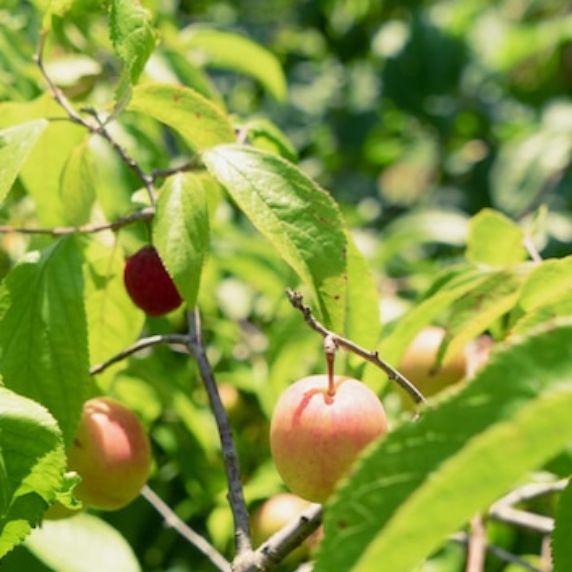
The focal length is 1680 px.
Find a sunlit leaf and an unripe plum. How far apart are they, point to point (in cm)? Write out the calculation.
Sunlit leaf: at (289, 219), depth ≈ 40.9 cm
Unripe plum: at (323, 431), depth ≈ 40.4 cm
Difference across the image ≈ 5.2 cm
Depth difference = 40.9 - 40.4 = 0.5 cm
Total distance = sqrt(difference across the image^2 + depth difference^2) = sqrt(5.2^2 + 0.5^2) = 5.2 cm
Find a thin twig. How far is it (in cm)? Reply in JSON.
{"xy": [224, 439], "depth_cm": 43.3}
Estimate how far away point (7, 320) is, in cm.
44.1
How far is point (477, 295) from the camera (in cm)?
44.6
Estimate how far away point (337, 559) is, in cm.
31.3
